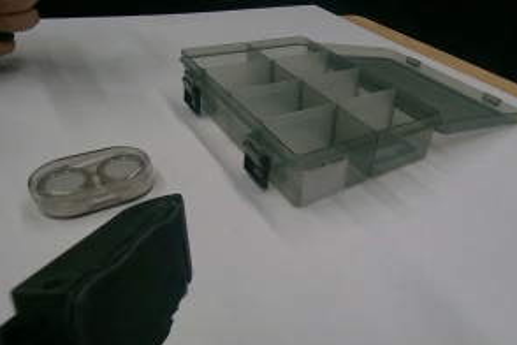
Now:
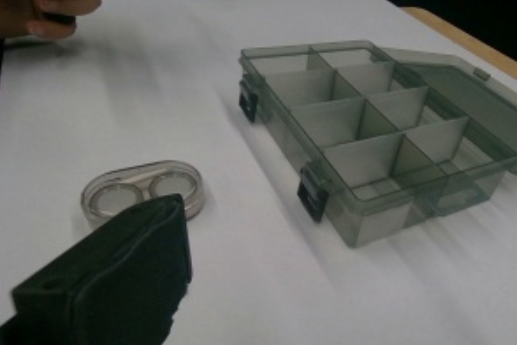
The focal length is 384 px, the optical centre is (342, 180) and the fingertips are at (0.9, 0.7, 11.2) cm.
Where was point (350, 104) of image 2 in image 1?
[288, 86]
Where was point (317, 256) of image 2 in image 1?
[266, 216]
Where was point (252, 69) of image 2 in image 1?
[193, 65]
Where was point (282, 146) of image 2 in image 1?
[228, 132]
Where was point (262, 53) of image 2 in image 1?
[203, 52]
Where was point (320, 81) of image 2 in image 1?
[260, 71]
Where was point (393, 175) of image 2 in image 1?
[333, 143]
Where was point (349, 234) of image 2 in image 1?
[293, 195]
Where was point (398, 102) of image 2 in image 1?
[332, 82]
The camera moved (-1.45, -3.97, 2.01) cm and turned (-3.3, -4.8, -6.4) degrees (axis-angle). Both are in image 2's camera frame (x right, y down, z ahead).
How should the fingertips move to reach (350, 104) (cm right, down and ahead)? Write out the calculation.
Same point in image 1: (288, 86)
Lens distortion: small
With the camera's turn undone = (288, 86) rotated by (3.3, 4.8, 6.4) degrees = (332, 59)
Disparity in y = 59 - 104 = -45 px
Pixels from centre = 59 - 180 = -121 px
Depth = (focal length * move down - pixels from centre * move ahead) / disparity = (384 * (-3.97) - (-121) * 2.01) / (-45) = (-1524.48 - (-243.21)) / (-45) = -1281.27 / (-45) = 28.5 cm
Right of the camera = (x - centre x) * depth / focal length = (350 - 342) * 28.5 / 384 = 0.6 cm
Down from the camera = (y - centre y) * depth / focal length = (104 - 180) * 28.5 / 384 = -5.6 cm
From the fingertips = (right, down, depth) - fingertips = (0.6, -5.6, 28.5) - (0.9, 0.7, 11.2) = (-0.3, -6.3, 17.3) cm
Between the fingers? no
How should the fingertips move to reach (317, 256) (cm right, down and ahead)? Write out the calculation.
Same point in image 1: (266, 216)
Lens distortion: small
With the camera's turn undone = (266, 216) rotated by (3.3, 4.8, 6.4) degrees = (297, 187)
Disparity in y = 187 - 256 = -69 px
Pixels from centre = 187 - 180 = 7 px
Depth = (focal length * move down - pixels from centre * move ahead) / disparity = (384 * (-3.97) - 7 * 2.01) / (-69) = (-1524.48 - 14.07) / (-69) = -1538.55 / (-69) = 22.3 cm
Right of the camera = (x - centre x) * depth / focal length = (317 - 342) * 22.3 / 384 = -1.5 cm
Down from the camera = (y - centre y) * depth / focal length = (256 - 180) * 22.3 / 384 = 4.4 cm
From the fingertips = (right, down, depth) - fingertips = (-1.5, 4.4, 22.3) - (0.9, 0.7, 11.2) = (-2.4, 3.7, 11.1) cm
Between the fingers? no
